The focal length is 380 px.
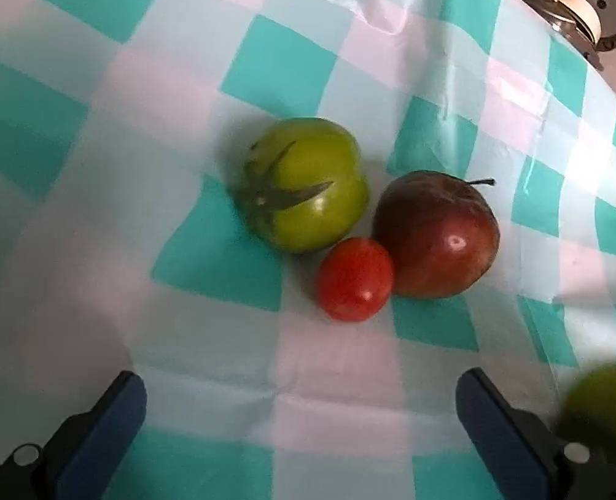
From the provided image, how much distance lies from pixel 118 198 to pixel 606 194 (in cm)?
39.2

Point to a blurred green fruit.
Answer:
(608, 405)

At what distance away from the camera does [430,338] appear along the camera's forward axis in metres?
0.177

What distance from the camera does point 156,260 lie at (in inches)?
5.49

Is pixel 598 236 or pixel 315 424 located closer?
pixel 315 424

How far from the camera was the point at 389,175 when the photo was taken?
0.234 meters

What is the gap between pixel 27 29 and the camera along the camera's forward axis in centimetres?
10.4

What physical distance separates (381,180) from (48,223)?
7.30 inches

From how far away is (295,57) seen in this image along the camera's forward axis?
199 millimetres

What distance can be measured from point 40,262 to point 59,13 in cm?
12.1

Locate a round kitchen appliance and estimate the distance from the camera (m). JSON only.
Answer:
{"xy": [572, 3], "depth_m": 0.582}

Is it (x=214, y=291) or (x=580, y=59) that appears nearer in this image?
(x=214, y=291)

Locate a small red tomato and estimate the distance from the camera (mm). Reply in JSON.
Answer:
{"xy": [355, 279], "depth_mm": 148}

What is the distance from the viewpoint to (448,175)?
0.597 ft

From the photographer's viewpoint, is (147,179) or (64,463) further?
(147,179)

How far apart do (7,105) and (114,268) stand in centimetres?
7.0

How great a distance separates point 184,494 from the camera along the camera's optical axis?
0.094 metres

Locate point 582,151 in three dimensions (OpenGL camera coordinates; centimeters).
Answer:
(23.9, 8.9, -25.9)

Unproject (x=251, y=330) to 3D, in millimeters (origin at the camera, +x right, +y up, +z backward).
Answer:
(-22, -31, -143)

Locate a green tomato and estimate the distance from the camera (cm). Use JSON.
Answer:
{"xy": [304, 184], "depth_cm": 14.4}

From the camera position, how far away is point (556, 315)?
0.241 m

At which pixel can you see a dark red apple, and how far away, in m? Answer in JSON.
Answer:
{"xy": [436, 233], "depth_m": 0.155}
